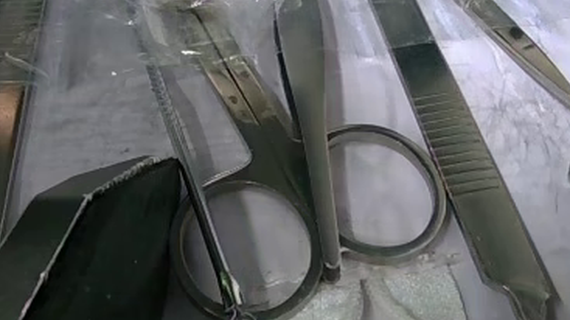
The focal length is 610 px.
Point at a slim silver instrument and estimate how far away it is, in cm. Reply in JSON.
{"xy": [505, 255], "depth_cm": 10.1}
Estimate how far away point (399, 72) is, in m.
0.13
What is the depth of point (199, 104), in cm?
11.8
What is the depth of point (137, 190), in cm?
8.6
